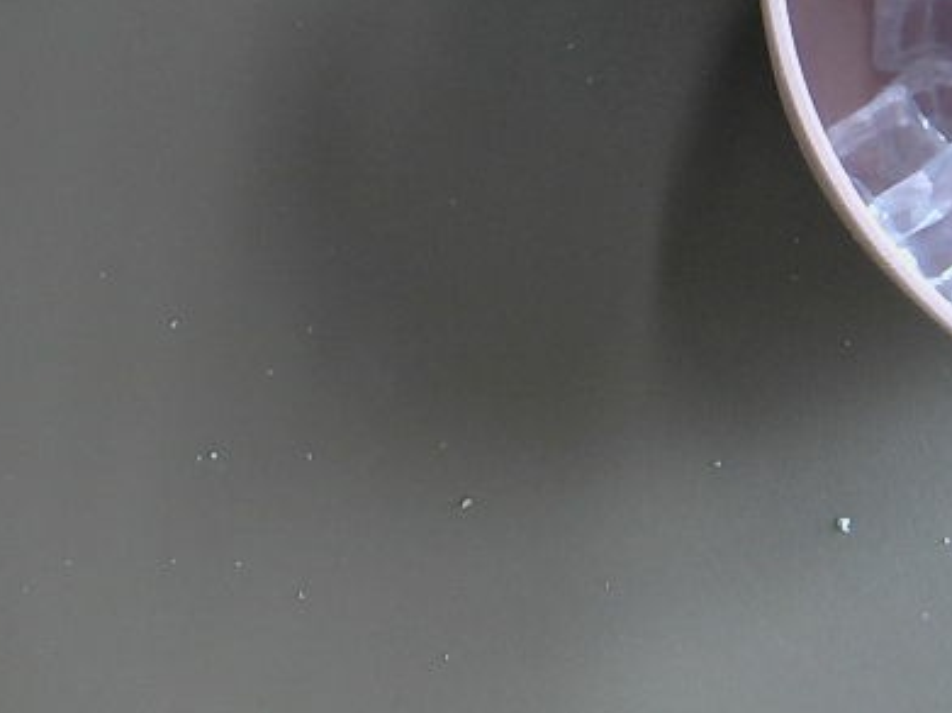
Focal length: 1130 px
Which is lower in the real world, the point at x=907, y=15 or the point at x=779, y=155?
the point at x=779, y=155
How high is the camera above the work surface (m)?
0.313 metres
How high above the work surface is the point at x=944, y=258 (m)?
0.070 metres
